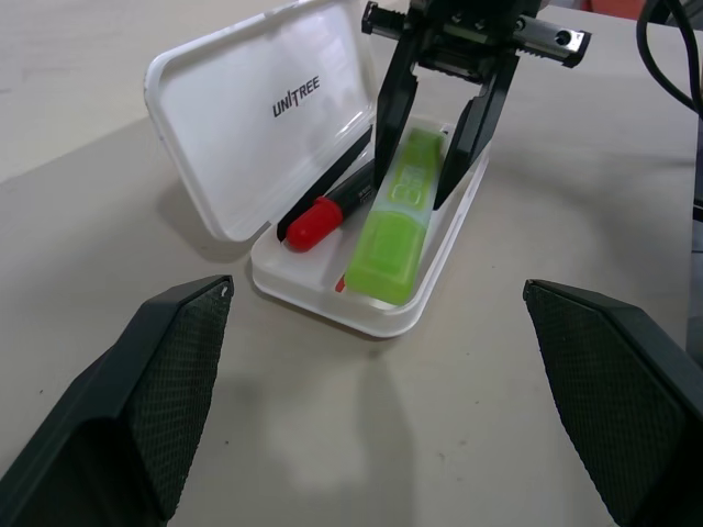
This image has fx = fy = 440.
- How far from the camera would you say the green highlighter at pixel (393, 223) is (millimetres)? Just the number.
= 166
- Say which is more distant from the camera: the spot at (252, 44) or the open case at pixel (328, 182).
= open case at pixel (328, 182)
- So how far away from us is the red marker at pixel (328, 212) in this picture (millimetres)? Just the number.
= 190
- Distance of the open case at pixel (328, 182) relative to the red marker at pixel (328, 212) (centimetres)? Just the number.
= 3.2
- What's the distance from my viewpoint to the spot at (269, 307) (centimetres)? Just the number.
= 18.5
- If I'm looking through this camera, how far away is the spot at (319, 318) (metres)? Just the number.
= 0.181
